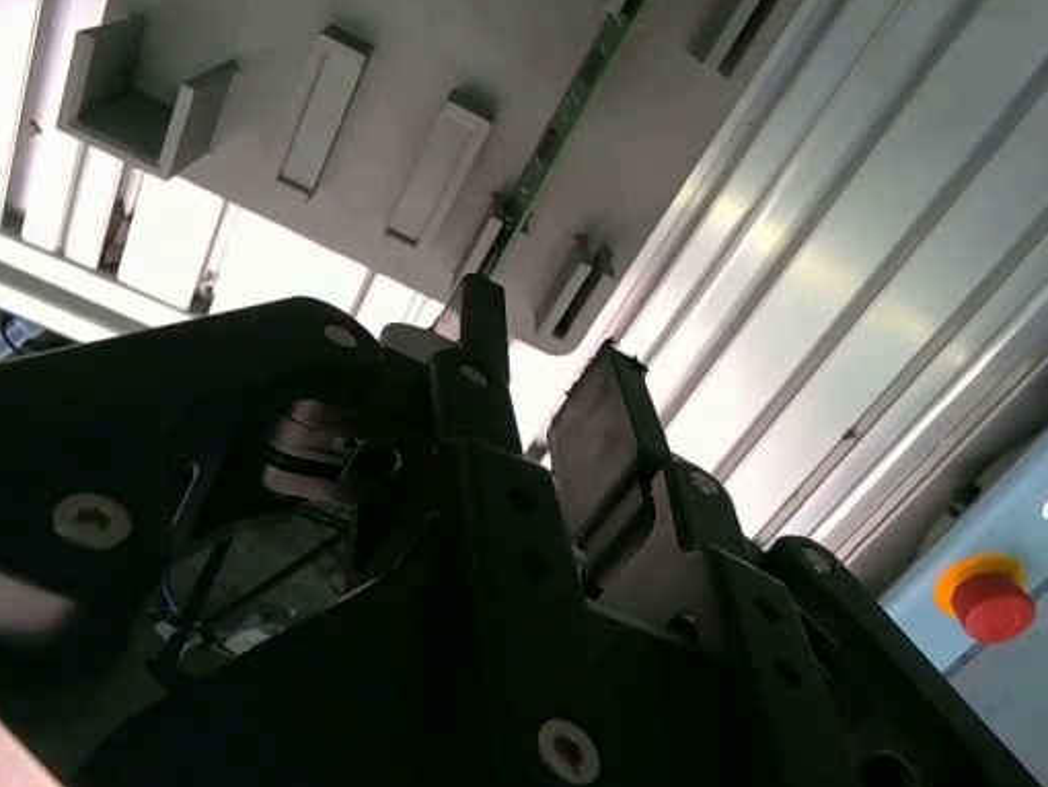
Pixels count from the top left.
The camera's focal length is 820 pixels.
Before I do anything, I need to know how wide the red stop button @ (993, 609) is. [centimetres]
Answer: about 2.8 cm
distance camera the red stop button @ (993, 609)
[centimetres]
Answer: about 32.8 cm
